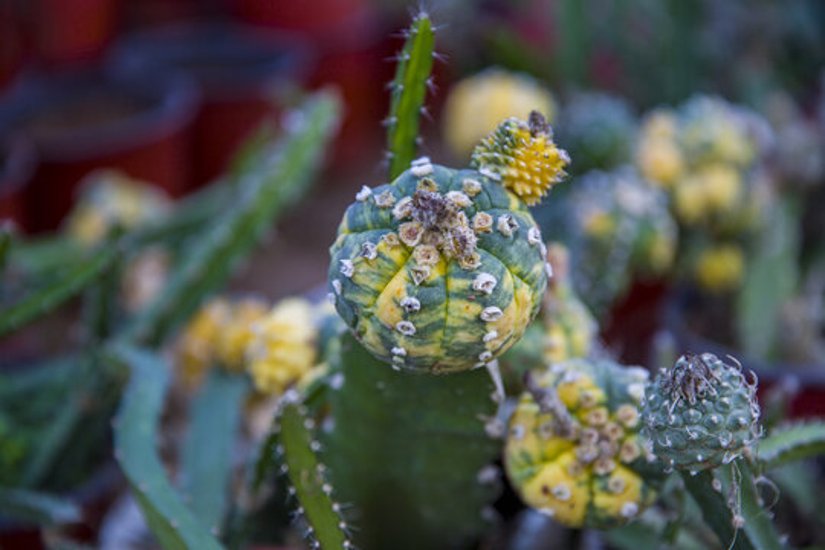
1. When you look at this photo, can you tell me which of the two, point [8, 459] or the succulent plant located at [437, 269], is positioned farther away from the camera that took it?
Point [8, 459].
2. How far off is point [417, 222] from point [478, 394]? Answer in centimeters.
About 6 cm apart.
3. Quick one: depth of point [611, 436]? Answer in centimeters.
Roughly 37 cm from the viewpoint.
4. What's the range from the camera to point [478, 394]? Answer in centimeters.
Around 38 cm.
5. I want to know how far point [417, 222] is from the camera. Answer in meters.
That's 0.34 m.
